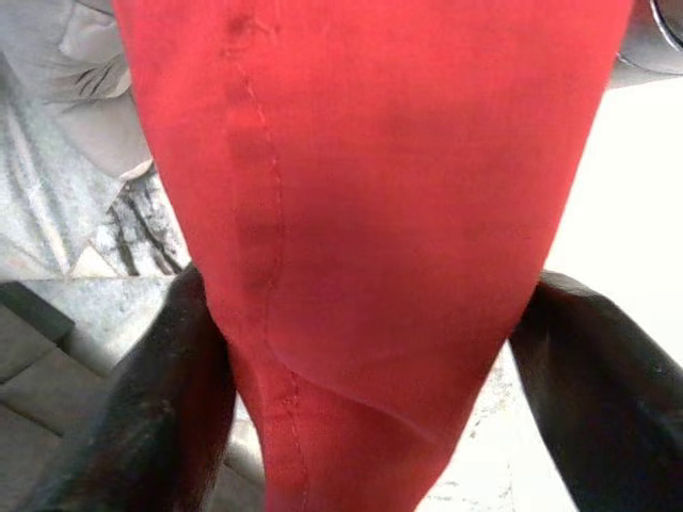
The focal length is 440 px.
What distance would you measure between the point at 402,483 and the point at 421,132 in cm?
6.7

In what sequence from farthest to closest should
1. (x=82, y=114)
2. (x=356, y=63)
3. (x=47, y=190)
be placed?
1. (x=47, y=190)
2. (x=82, y=114)
3. (x=356, y=63)

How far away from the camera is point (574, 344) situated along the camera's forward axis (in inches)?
2.69

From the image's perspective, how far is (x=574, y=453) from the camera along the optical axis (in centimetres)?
6.9

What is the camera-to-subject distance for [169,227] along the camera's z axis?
690 millimetres

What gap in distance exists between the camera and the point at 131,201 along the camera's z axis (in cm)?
67.9

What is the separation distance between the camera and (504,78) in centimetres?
5.5

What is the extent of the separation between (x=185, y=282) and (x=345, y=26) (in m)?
0.048

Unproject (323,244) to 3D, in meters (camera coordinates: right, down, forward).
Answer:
(-0.002, -0.002, 0.058)

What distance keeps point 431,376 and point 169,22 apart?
0.208 feet

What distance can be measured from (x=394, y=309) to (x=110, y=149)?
0.651 m

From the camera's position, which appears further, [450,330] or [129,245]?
[129,245]

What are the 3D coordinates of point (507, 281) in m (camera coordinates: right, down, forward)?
(0.025, 0.004, 0.066)

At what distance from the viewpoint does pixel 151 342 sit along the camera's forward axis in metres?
0.063

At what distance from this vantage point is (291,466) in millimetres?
74

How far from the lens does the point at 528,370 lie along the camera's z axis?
0.268 ft

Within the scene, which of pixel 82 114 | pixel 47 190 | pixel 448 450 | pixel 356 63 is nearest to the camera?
pixel 356 63

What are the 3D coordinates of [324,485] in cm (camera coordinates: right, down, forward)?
(-0.3, 4.0, 7.6)

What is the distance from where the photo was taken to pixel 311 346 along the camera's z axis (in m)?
0.064

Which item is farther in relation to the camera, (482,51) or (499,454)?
(499,454)

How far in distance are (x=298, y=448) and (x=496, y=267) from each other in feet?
0.142

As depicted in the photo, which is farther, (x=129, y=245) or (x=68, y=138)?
(x=129, y=245)

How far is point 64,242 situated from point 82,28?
0.399m
